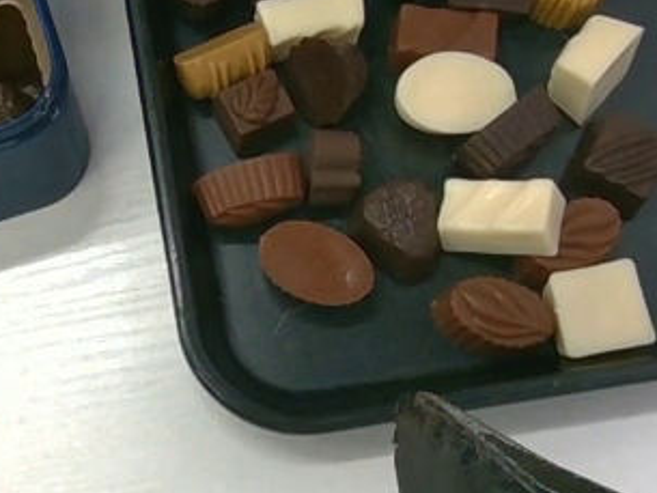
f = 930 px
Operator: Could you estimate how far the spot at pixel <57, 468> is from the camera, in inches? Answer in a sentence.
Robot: The camera sees the spot at pixel <57, 468> at a depth of 11.2 inches.
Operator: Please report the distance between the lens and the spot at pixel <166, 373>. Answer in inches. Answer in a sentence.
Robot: The spot at pixel <166, 373> sits 11.8 inches from the camera.
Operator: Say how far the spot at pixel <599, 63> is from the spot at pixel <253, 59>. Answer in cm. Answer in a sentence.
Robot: The distance separating the spot at pixel <599, 63> and the spot at pixel <253, 59> is roughly 11.1 centimeters.
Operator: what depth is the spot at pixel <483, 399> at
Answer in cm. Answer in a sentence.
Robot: The spot at pixel <483, 399> lies at roughly 28.2 centimeters from the camera.
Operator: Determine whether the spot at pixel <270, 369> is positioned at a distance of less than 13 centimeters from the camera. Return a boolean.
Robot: false
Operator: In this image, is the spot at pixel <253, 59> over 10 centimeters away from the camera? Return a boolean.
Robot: true
